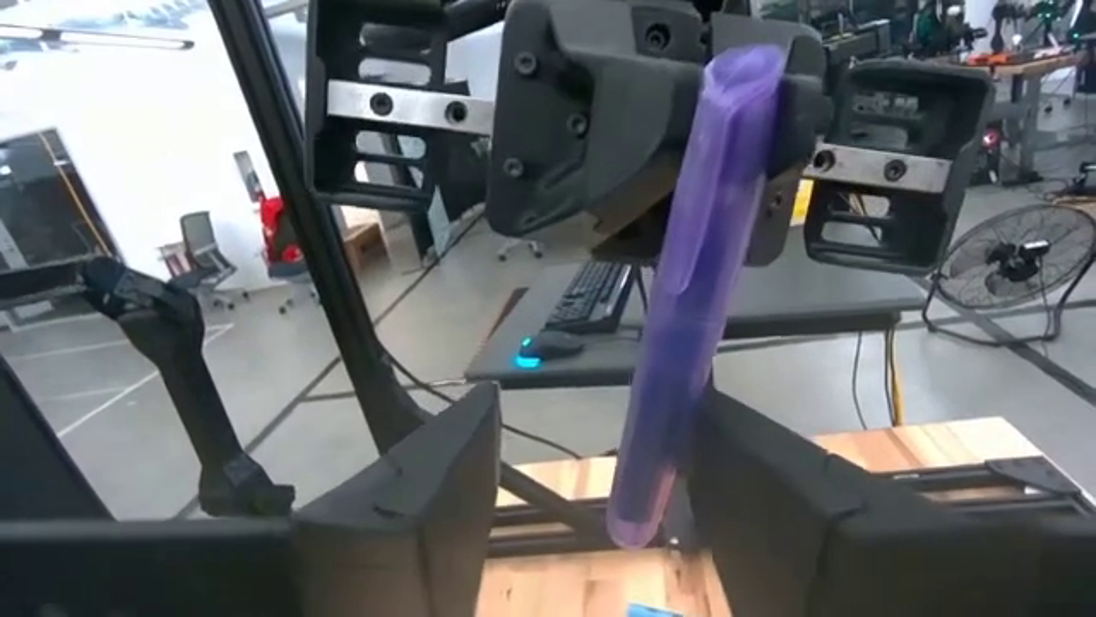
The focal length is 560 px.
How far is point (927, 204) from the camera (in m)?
0.162
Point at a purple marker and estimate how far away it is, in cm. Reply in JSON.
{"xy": [721, 180], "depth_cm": 7.8}
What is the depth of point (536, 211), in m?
0.142
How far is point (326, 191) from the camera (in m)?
0.157
